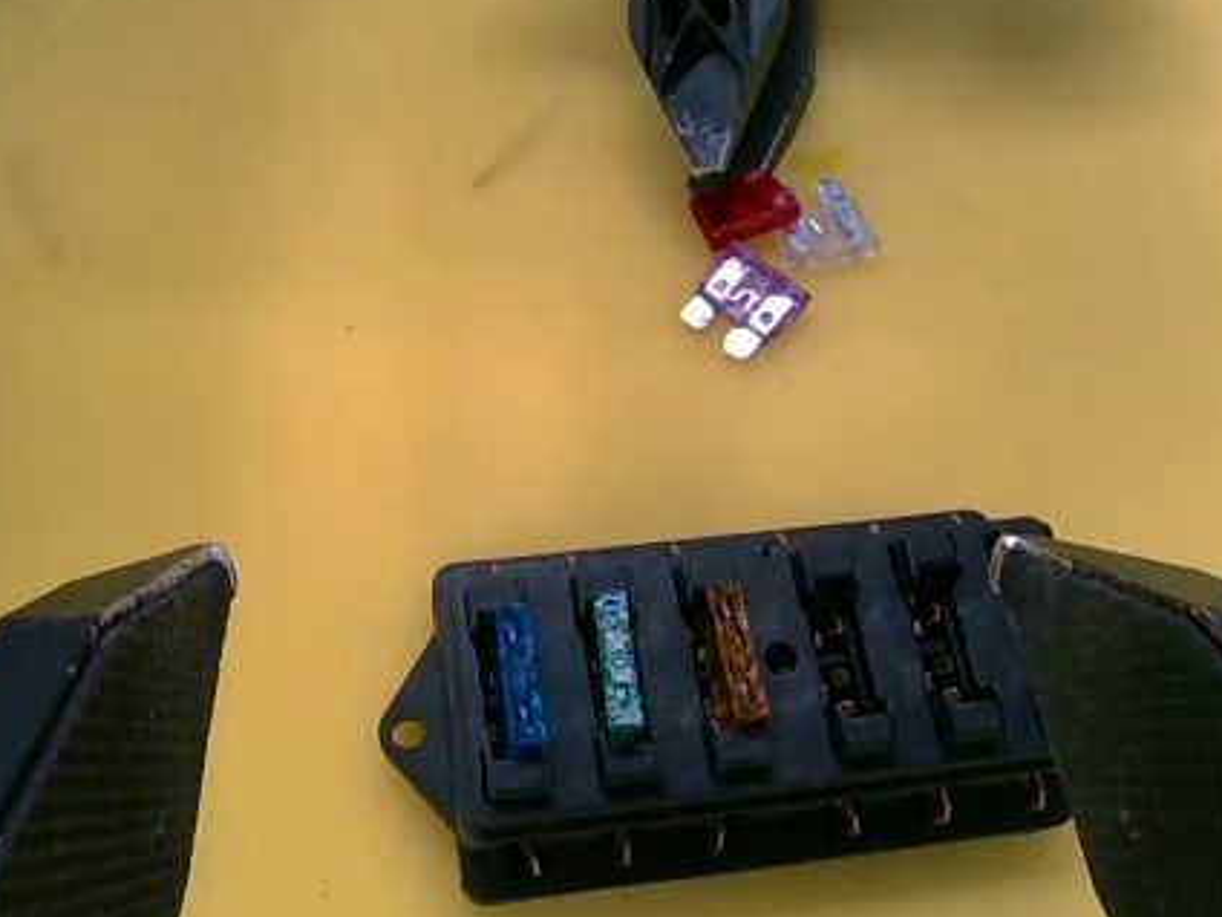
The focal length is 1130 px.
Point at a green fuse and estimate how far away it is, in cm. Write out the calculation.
Position in the image: (623, 653)
Endpoints: (612, 591), (627, 746)
Size in pixels = √((627 - 612)² + (746 - 591)²) = 156 px
True size ≈ 2.1 cm
Distance from the camera = focal length · true size / size in pixels = 1130 · 2.1 / 156 = 15.2 cm
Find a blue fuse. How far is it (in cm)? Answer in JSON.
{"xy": [511, 670], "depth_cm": 15.4}
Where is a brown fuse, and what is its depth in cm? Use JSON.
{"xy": [724, 641], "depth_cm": 15.5}
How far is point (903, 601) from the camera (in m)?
0.161
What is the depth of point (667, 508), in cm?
19.6
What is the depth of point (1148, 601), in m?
0.081
